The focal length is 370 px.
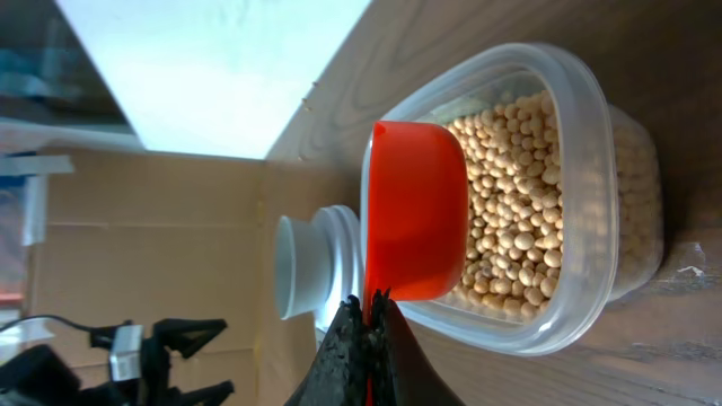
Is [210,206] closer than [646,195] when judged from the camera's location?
No

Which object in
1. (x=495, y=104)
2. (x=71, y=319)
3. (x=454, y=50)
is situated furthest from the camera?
(x=71, y=319)

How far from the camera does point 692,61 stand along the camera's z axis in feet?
0.469

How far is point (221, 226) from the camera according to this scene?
1.150 meters

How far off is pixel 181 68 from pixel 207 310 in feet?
2.505

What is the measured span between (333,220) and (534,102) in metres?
0.290

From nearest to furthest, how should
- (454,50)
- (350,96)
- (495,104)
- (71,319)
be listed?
1. (495,104)
2. (454,50)
3. (350,96)
4. (71,319)

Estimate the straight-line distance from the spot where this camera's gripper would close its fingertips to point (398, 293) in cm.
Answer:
2.0

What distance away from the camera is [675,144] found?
0.147 meters

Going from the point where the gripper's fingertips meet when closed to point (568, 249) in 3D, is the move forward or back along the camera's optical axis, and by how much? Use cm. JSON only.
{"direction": "forward", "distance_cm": 1.9}

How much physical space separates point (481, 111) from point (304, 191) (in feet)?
1.750

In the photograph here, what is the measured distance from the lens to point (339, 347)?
7.5cm

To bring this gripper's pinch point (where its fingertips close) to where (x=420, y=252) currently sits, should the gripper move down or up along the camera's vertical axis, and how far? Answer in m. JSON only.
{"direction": "up", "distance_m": 0.020}

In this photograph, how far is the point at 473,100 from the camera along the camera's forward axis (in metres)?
0.172

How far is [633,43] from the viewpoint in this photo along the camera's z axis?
0.536 feet

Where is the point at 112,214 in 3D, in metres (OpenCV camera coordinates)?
(-0.702, 0.040, 1.039)

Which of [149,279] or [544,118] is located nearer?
[544,118]

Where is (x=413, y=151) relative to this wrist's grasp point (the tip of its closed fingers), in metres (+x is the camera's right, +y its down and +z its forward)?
(0.017, -0.050, 0.018)

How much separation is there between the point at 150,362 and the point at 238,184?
81.2 centimetres

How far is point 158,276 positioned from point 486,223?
1.122m

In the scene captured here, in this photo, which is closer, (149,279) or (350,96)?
(350,96)

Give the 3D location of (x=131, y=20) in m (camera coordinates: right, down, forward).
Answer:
(-0.300, -0.239, 0.480)

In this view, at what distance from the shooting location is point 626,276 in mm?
138

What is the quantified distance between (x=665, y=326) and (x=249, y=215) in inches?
44.97

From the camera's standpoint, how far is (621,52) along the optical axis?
168mm

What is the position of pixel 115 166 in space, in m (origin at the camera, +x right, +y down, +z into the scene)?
(-0.699, -0.100, 1.050)

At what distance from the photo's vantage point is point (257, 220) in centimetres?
119.4
